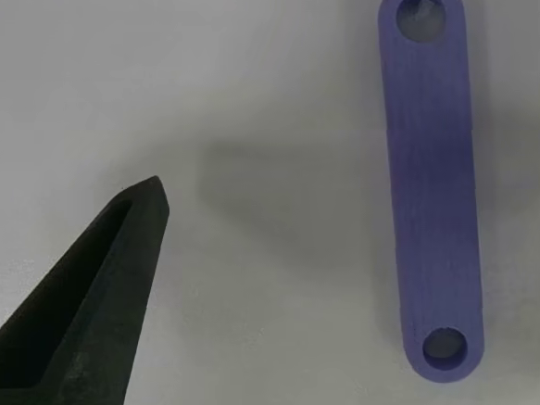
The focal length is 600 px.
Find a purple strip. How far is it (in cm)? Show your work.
Location: (432, 189)
Edges: (390, 181), (475, 175)
Apparent size = √((475 - 390)² + (181 - 175)²) = 85 px
Physical size ≈ 1.8 cm
Depth = focal length × physical size / apparent size = 600 × 1.8 / 85 = 12.7 cm
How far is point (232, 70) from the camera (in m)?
0.132
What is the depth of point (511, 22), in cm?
12.9
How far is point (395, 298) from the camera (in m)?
0.140
